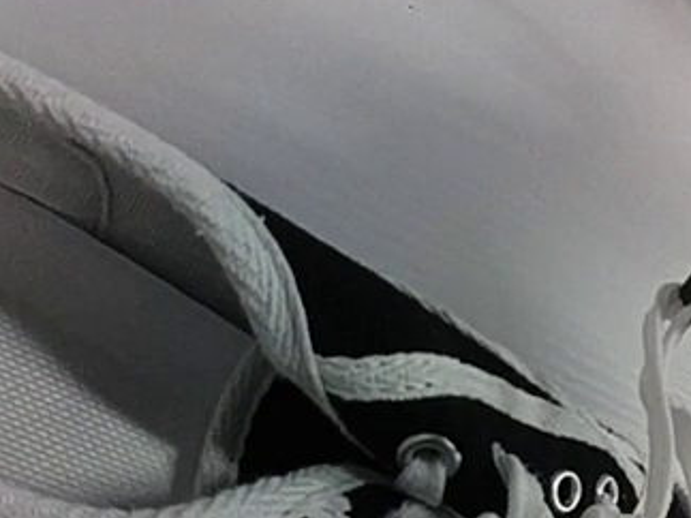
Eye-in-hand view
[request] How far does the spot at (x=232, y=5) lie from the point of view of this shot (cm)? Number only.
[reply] 20.5
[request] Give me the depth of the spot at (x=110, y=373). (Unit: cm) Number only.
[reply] 11.1
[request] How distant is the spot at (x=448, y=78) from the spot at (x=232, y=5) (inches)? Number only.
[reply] 3.0
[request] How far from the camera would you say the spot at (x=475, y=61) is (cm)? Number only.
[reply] 25.3
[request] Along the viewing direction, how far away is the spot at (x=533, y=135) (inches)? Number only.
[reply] 9.9
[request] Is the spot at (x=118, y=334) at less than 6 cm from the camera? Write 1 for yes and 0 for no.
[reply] 0
